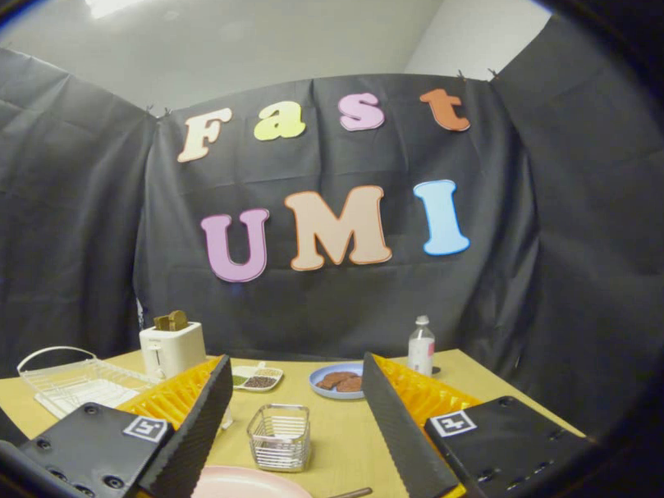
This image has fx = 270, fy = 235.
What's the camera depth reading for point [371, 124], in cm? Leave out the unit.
96.9
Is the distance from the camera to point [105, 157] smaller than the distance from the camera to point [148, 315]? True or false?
True.
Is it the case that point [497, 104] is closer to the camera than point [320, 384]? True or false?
False.
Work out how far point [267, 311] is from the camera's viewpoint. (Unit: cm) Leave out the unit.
95.4
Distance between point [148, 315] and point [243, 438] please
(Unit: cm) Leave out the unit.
88.1
